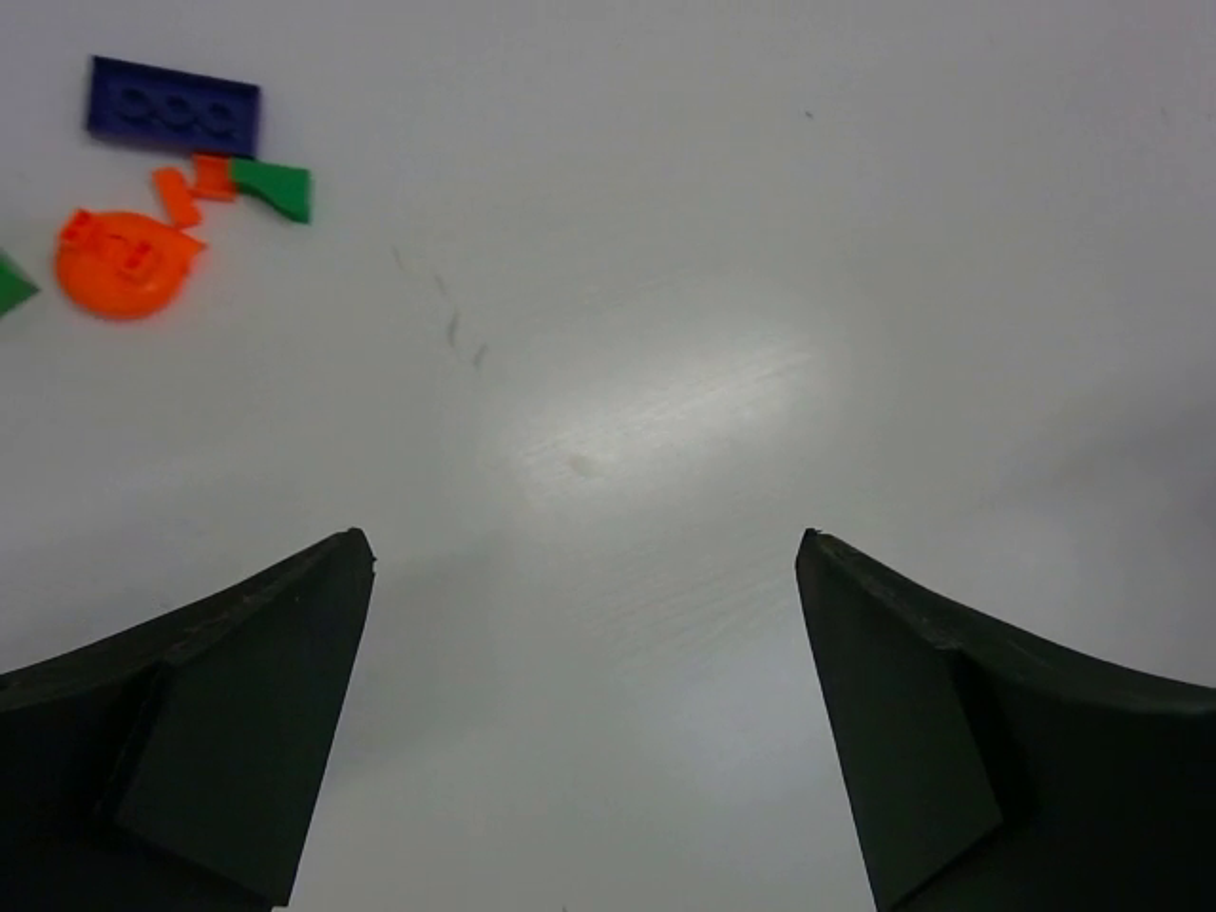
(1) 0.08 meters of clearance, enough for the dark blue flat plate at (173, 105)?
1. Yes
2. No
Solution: 1
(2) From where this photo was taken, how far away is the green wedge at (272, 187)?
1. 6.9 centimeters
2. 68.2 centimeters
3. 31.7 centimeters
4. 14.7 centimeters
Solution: 3
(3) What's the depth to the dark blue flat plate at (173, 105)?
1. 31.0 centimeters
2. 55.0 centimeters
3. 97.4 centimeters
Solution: 1
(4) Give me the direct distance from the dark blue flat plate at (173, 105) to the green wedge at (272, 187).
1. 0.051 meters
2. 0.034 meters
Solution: 1
